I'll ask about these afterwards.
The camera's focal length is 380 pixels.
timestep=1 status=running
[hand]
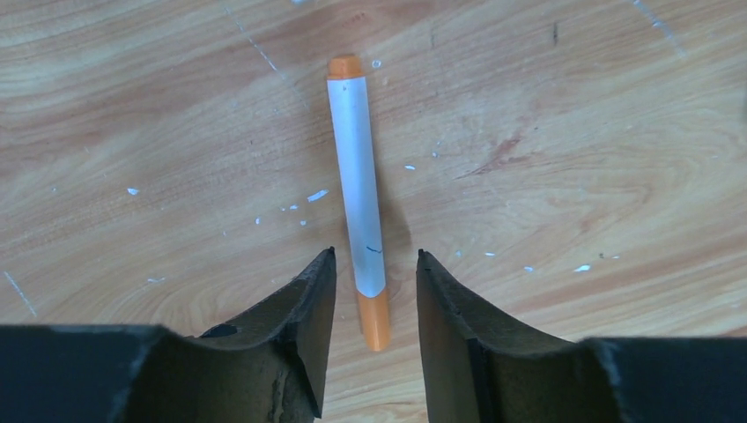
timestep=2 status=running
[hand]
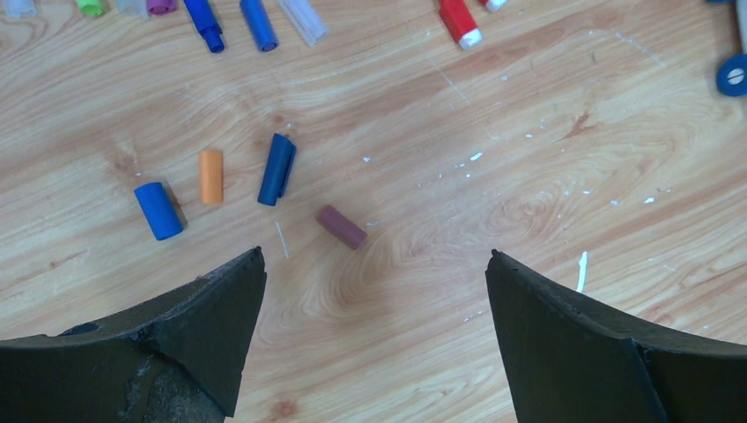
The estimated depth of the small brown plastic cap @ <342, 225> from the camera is 23 centimetres.
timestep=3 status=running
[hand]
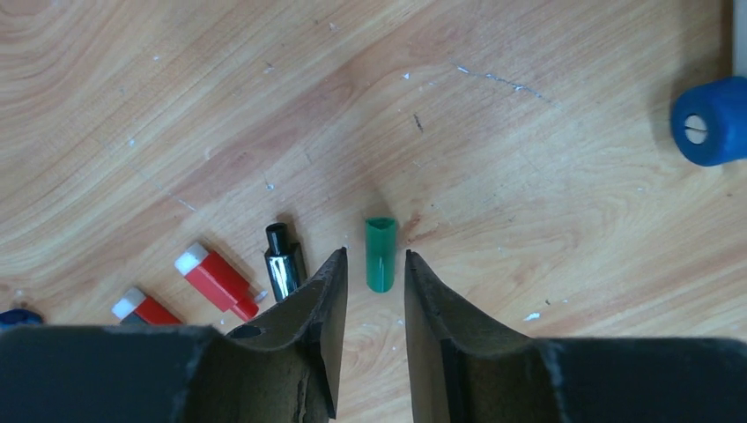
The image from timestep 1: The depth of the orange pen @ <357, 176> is 14 centimetres.
